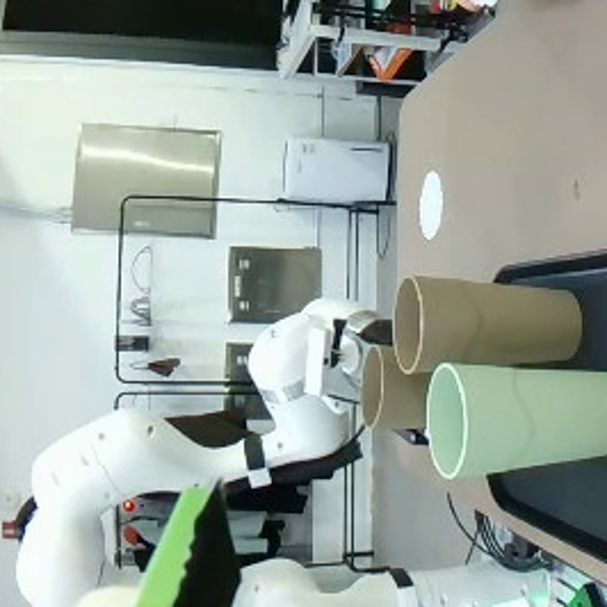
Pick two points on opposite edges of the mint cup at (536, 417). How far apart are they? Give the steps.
Physical size ≈ 7.1 cm
Edges: (536, 370), (536, 464)
Apparent size = 464 − 370 = 94 px
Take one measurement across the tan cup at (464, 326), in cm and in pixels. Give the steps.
Physical size ≈ 16.9 cm
Edges: (395, 326), (580, 326)
Apparent size = 580 − 395 = 185 px
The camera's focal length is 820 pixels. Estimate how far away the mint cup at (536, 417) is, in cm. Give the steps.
Distance from the camera = focal length × physical size ÷ apparent size = 820 × 7.1 ÷ 94 = 61.9 cm
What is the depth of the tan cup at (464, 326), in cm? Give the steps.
Distance from the camera = focal length × physical size ÷ apparent size = 820 × 16.9 ÷ 185 = 74.9 cm
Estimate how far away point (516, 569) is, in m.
1.117
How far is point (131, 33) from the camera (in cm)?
450.0
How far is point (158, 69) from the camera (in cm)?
450.8
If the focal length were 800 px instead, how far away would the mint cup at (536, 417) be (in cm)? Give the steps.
Distance from the camera = focal length × physical size ÷ apparent size = 800 × 7.1 ÷ 94 = 60.4 cm
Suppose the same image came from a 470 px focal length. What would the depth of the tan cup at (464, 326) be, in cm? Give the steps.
Distance from the camera = focal length × physical size ÷ apparent size = 470 × 16.9 ÷ 185 = 42.9 cm
